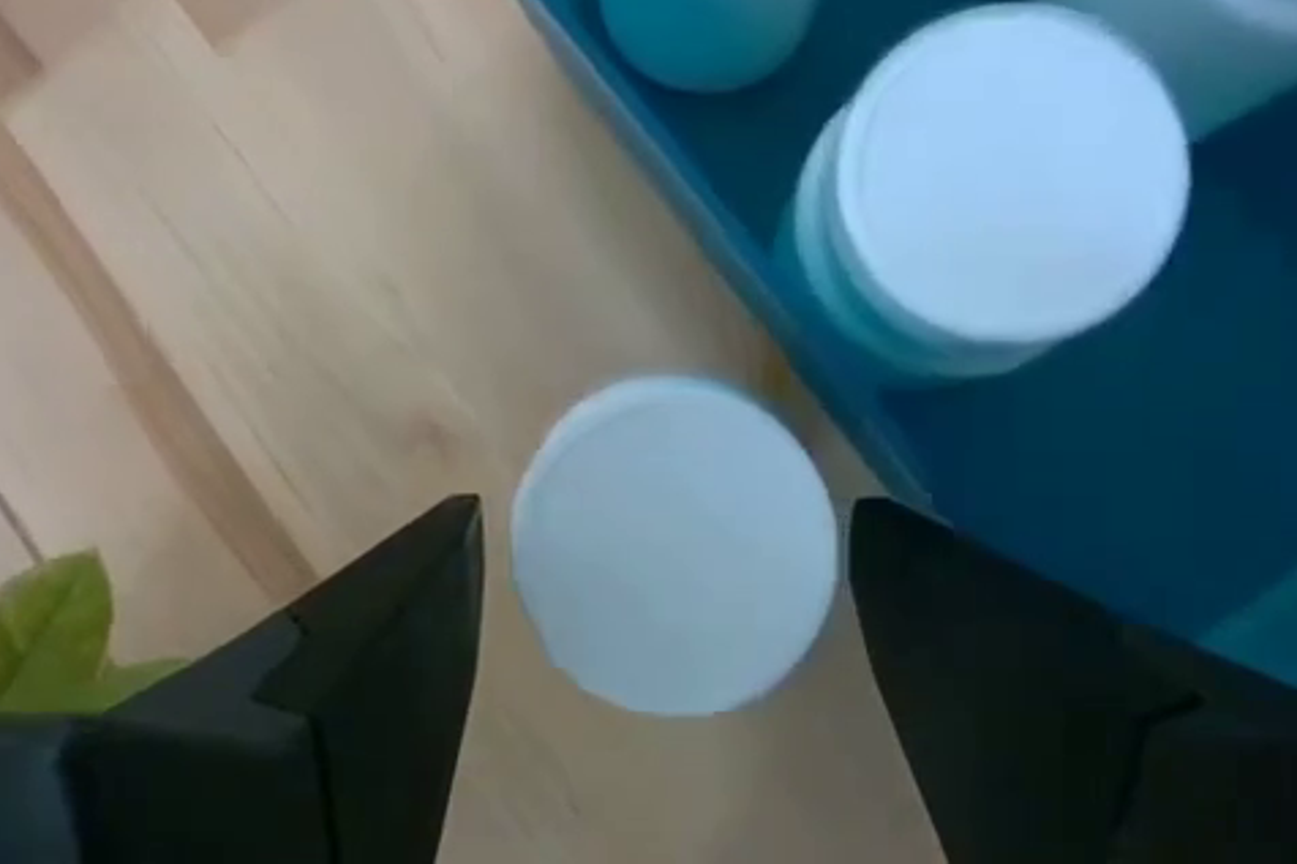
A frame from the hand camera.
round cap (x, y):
<540, 551>
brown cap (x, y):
not visible
